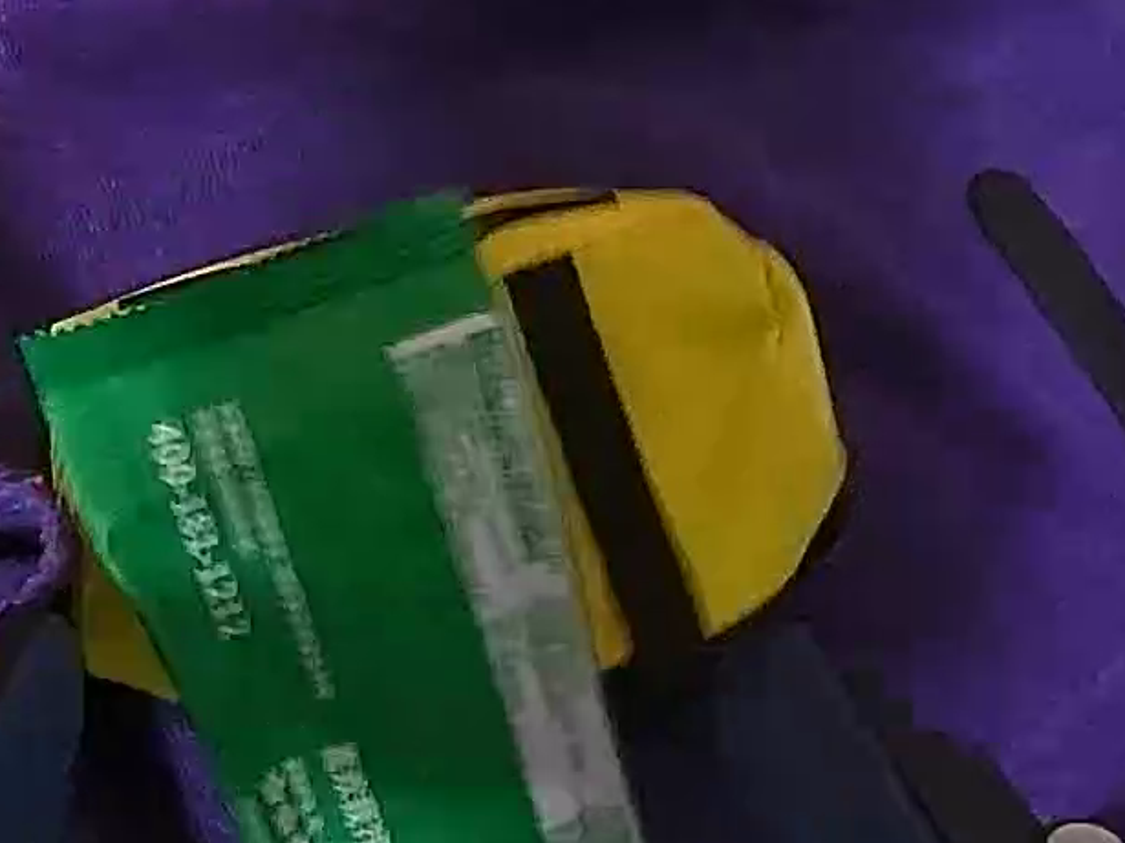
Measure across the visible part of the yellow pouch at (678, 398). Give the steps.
True size ≈ 6.5 cm
Endpoints: (618, 193), (743, 618)
Size in pixels = √((743 - 618)² + (618 - 193)²) = 443 px
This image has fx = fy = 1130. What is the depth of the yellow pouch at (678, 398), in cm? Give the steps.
Depth = focal length × true size / size in pixels = 1130 × 6.5 / 443 = 16.6 cm
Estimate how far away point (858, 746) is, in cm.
8.7
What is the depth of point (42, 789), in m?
0.095
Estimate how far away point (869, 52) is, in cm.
21.5
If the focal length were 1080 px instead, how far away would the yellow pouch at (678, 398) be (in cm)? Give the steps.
Depth = focal length × true size / size in pixels = 1080 × 6.5 / 443 = 15.8 cm
